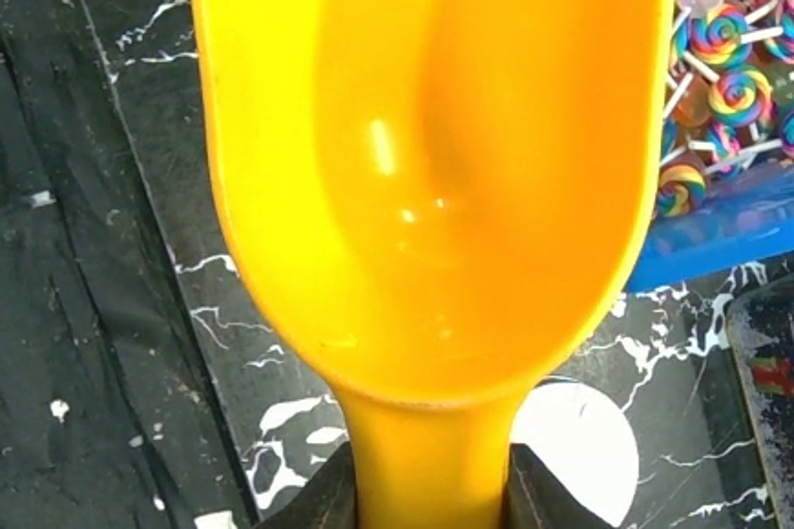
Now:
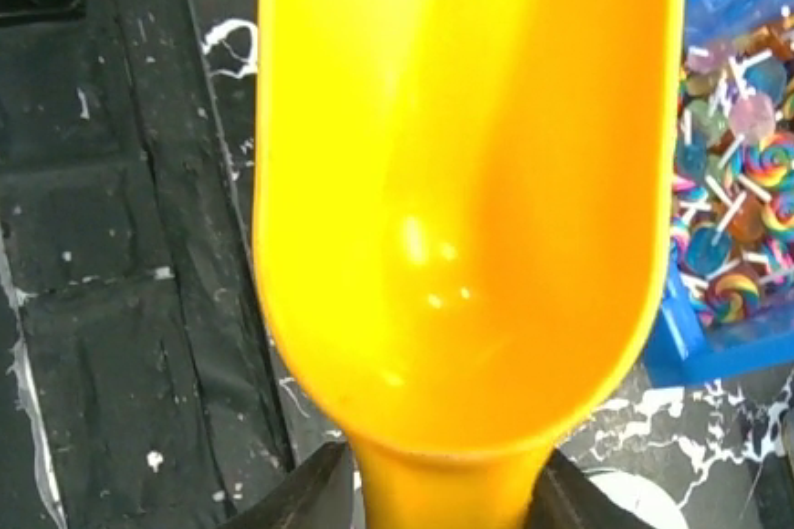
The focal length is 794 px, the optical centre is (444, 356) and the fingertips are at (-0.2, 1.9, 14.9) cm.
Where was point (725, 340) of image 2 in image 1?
[670, 237]
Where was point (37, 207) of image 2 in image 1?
out of view
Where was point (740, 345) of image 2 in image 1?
[688, 248]
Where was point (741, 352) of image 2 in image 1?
[690, 256]
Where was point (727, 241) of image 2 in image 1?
[672, 128]
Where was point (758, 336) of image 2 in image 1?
[706, 236]
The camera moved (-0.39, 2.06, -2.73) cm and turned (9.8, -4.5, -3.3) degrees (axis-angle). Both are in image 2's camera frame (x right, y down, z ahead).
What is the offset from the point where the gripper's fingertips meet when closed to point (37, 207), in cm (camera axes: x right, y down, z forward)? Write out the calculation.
In image 1: out of view, so can't triangulate
Depth by eye ≈ 32.0 cm
Right of the camera ≈ -16.6 cm
Down from the camera ≈ -6.1 cm
Offset = (right, down, depth) - fingertips = (-16.6, -6.1, 32.0) - (-0.2, 1.9, 14.9) = (-16.4, -8.0, 17.1) cm
Is that point where the fingertips would close? no
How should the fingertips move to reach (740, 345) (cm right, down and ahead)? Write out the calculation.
In image 1: (688, 248)
Lens distortion: small
Without the rotation = (688, 248) rotated by (-9.8, 4.5, 3.3) degrees = (758, 400)
Shift in y = 400 - 345 = 55 px
Pixels from centre = 400 - 356 = 44 px
Depth = (focal length · move down - pixels from centre · move ahead) / shift = (794 · 2.06 - 44 · (-2.73)) / 55 = (1635.64 - (-120.12)) / 55 = 1755.76 / 55 = 31.9 cm
Right of the camera = (x - centre x) · depth / focal length = (740 - 444) · 31.9 / 794 = 11.9 cm
Down from the camera = (y - centre y) · depth / focal length = (345 - 356) · 31.9 / 794 = -0.4 cm
Offset = (right, down, depth) - fingertips = (11.9, -0.4, 31.9) - (-0.2, 1.9, 14.9) = (12.1, -2.3, 17.0) cm
Is that point where the fingertips would close? no
